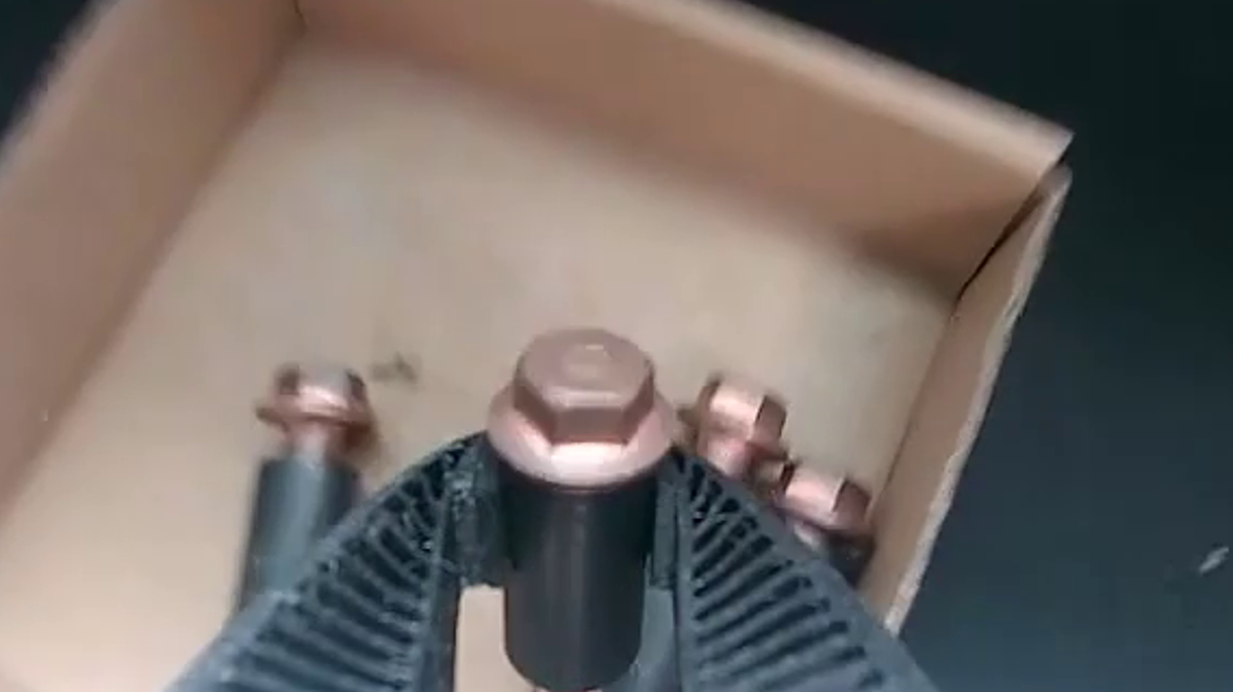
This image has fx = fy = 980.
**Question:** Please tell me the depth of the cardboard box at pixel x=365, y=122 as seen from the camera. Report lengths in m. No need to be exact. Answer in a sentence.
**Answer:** The image puts the cardboard box at pixel x=365, y=122 at a depth of 0.21m.

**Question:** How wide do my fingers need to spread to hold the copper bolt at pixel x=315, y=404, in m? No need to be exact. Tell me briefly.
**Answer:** The copper bolt at pixel x=315, y=404 is roughly 0.02m across.

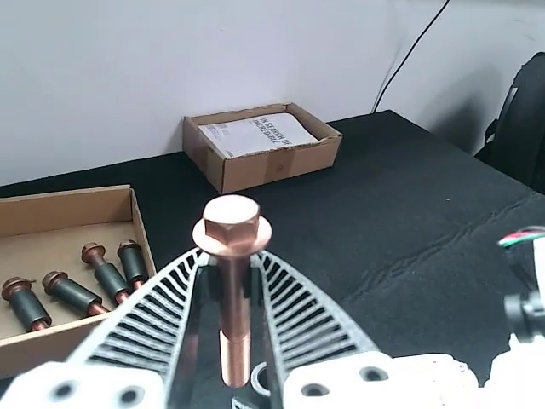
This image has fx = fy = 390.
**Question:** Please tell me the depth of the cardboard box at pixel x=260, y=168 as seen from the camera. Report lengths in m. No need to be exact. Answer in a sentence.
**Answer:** The image puts the cardboard box at pixel x=260, y=168 at a depth of 0.49m.

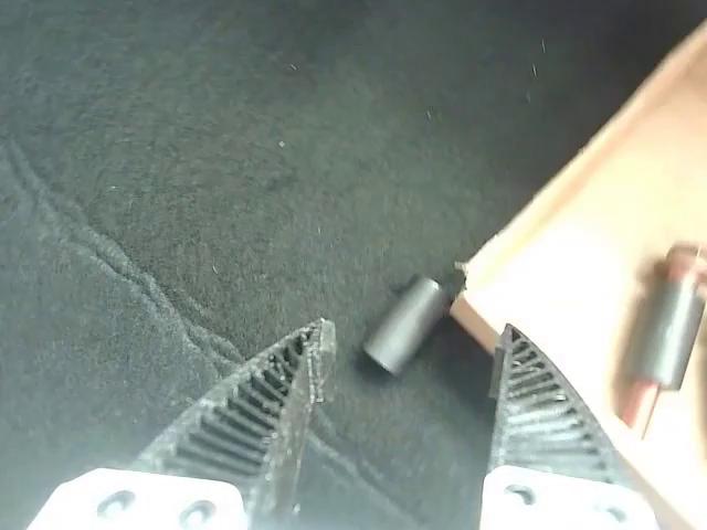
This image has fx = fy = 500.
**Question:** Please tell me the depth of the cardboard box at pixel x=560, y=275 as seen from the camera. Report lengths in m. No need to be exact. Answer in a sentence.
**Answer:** The image puts the cardboard box at pixel x=560, y=275 at a depth of 0.19m.

